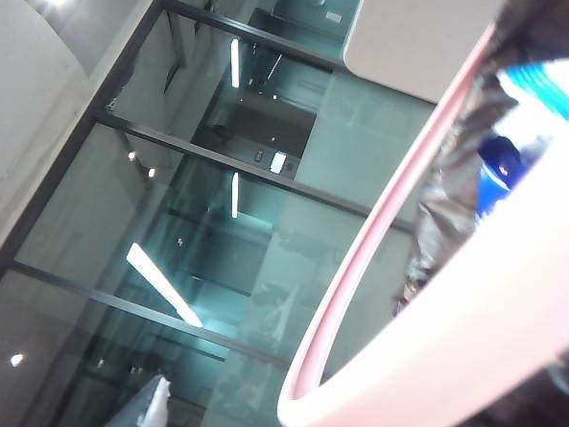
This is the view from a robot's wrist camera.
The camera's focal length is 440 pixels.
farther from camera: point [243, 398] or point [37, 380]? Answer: point [37, 380]
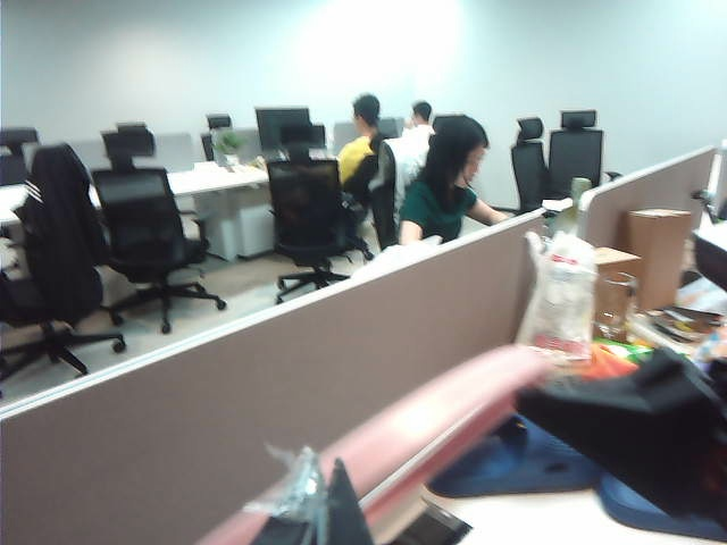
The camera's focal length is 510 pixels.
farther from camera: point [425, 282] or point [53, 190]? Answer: point [53, 190]
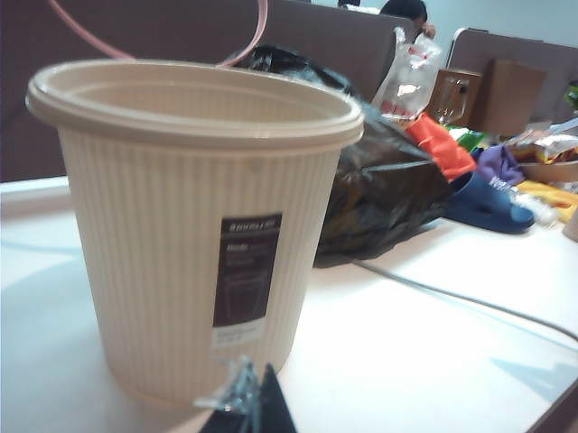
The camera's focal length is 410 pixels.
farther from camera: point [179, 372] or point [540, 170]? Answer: point [540, 170]
